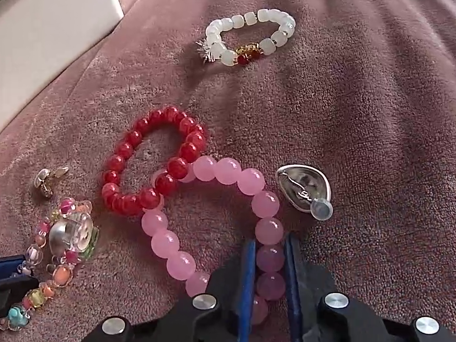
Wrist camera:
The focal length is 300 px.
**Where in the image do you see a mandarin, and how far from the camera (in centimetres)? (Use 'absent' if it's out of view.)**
absent

